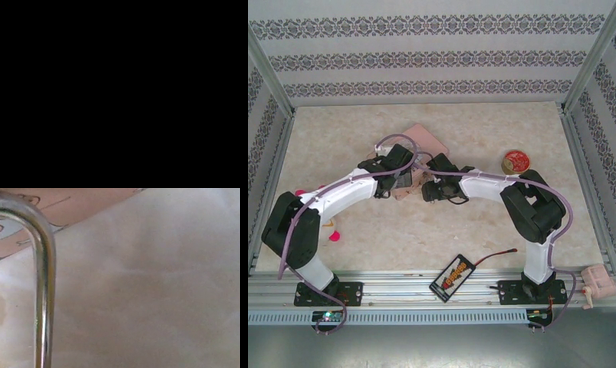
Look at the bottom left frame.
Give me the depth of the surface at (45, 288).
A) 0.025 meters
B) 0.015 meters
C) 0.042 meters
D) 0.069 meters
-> D)
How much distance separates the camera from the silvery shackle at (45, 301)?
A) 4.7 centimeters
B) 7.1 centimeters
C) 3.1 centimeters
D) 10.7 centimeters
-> B)
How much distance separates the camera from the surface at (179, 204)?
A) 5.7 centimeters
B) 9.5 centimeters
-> B)
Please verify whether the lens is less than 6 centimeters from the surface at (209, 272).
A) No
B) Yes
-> A)
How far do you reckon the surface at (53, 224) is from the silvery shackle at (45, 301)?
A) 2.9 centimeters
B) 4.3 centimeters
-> A)
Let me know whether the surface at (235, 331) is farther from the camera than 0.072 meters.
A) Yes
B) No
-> A)
